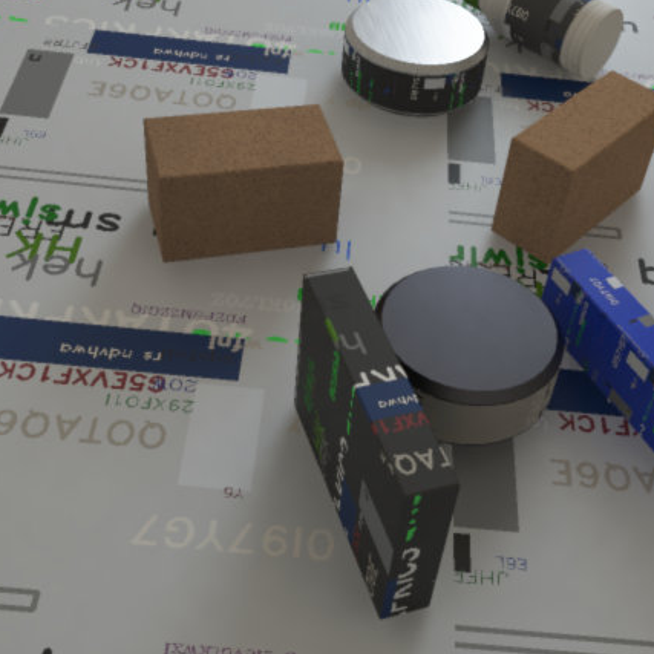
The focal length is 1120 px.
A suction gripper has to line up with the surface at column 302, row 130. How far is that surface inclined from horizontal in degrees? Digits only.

0

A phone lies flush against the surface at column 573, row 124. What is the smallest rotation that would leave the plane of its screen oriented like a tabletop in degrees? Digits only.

0

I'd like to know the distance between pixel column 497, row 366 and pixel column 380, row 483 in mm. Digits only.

105

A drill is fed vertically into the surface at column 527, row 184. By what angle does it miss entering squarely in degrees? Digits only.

90

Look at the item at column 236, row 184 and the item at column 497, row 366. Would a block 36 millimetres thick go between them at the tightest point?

Yep.

